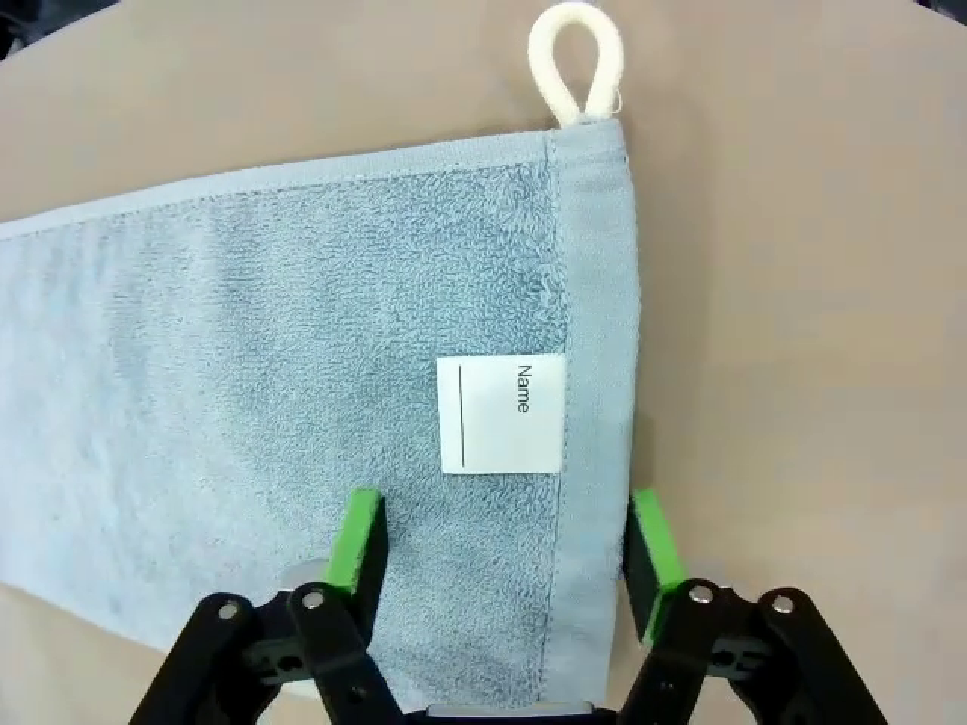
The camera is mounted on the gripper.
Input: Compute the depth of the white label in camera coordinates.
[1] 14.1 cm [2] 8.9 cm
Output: 1
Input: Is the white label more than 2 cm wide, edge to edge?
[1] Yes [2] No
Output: 1
